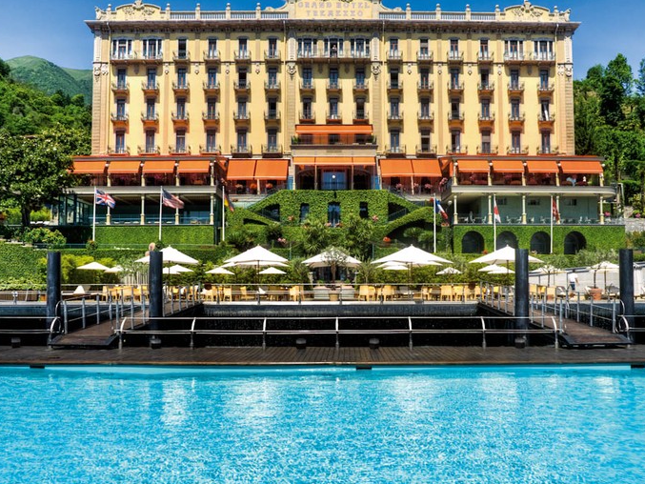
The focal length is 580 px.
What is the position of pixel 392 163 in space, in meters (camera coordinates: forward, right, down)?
(54.22, 6.60, -7.45)

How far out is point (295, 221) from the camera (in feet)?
151

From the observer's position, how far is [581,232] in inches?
1779

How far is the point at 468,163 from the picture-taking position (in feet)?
164

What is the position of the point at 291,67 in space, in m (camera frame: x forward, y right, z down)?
(56.71, -3.10, -17.33)

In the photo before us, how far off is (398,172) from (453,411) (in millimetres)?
42923

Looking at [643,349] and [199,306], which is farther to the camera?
[199,306]

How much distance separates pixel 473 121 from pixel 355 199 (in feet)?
56.9

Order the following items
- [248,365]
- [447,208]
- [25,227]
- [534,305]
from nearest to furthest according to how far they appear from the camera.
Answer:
1. [248,365]
2. [534,305]
3. [25,227]
4. [447,208]

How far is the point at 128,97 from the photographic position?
5720 cm

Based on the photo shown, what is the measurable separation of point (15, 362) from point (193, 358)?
4.19 meters

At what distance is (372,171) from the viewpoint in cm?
5310

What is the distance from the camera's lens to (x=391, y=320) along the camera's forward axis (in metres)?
21.7

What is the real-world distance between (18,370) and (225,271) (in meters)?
14.6

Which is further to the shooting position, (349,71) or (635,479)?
(349,71)

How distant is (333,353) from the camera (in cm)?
1501

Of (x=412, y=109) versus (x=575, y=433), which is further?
(x=412, y=109)

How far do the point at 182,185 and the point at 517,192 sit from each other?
93.2ft

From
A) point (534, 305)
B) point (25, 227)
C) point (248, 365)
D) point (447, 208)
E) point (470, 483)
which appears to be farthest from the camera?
point (447, 208)

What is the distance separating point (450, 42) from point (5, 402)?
176ft

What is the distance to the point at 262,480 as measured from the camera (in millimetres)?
8067

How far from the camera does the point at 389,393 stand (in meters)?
12.2

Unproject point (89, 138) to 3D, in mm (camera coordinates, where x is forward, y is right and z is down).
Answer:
(63195, -25333, -11259)
